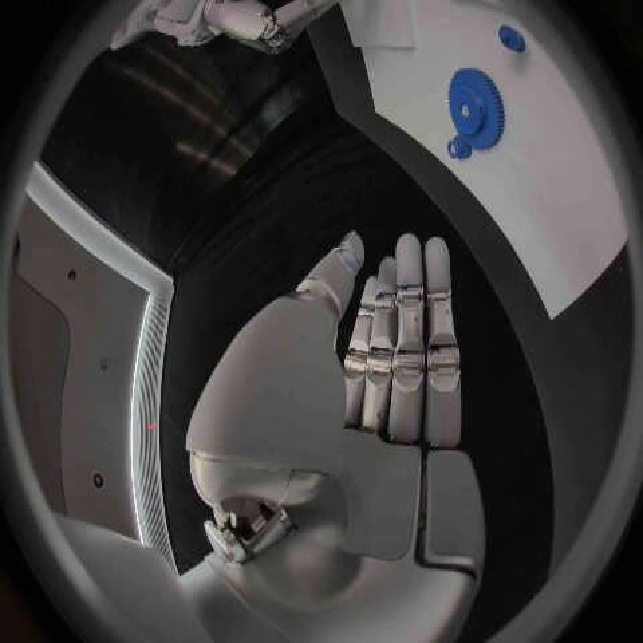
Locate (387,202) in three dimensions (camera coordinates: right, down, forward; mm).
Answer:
(291, -429, 724)

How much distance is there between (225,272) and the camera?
41.33 inches

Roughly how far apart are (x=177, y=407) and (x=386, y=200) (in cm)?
158.5

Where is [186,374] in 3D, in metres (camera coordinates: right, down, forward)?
(-0.897, 0.279, 0.972)

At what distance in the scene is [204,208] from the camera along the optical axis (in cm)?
108.9

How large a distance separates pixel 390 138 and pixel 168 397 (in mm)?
1654

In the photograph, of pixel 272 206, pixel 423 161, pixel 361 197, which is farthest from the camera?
pixel 272 206

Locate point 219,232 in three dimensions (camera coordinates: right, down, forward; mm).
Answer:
(-824, -563, 1228)

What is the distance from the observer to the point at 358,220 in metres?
0.764

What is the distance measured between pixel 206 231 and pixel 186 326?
63.4 centimetres

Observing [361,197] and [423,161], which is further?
[361,197]

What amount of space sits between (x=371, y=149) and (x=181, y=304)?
5.369 feet

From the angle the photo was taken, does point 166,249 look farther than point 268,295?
Yes

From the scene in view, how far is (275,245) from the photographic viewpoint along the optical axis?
3.031 feet

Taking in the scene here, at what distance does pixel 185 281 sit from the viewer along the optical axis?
1.272m

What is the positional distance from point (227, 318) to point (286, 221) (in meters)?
0.546

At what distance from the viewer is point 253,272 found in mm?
938

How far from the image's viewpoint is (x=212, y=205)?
110.3cm

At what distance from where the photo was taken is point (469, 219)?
0.179m

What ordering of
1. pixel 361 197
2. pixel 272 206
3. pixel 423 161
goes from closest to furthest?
1. pixel 423 161
2. pixel 361 197
3. pixel 272 206

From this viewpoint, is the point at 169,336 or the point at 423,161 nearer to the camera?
the point at 423,161

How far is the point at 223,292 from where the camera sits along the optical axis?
3.303 ft

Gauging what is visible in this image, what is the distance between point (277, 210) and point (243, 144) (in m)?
0.457
